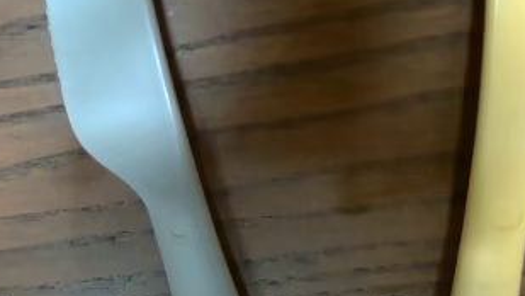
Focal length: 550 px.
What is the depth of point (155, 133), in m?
0.111
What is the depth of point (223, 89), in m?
0.112
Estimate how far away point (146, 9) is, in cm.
10.5
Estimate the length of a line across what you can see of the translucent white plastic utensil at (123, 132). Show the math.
Physical span ≈ 2.2 cm
Endpoints: (82, 144), (180, 116)
Span in pixels = √((180 − 82)² + (144 − 116)²) = 102 px
